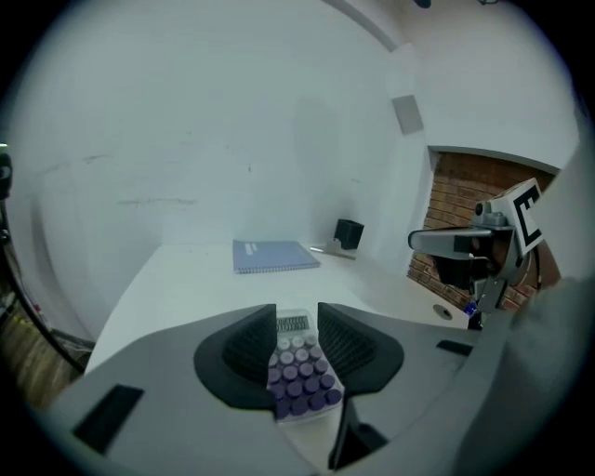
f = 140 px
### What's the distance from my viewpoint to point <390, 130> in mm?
around 642mm

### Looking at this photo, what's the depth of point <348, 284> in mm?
around 378mm

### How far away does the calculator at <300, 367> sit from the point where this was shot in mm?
around 127mm

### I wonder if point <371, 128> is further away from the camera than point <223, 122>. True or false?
true

